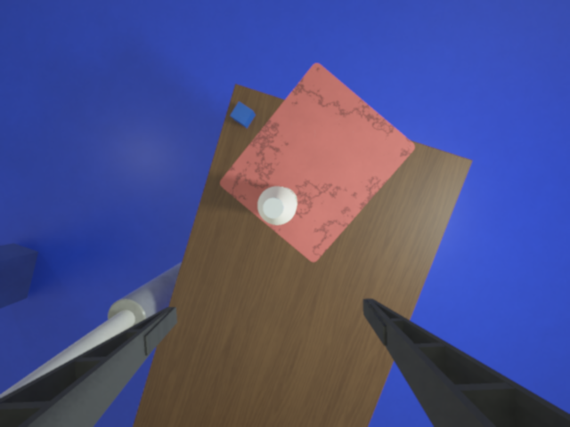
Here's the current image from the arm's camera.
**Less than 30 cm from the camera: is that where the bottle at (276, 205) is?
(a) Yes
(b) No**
b

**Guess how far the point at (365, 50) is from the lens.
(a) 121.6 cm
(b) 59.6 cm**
a

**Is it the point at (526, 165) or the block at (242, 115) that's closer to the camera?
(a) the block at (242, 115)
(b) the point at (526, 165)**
a

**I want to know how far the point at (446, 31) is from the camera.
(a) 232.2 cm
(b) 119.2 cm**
b

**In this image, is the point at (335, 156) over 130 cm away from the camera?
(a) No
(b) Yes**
a

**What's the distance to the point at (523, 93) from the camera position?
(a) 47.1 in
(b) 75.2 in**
a

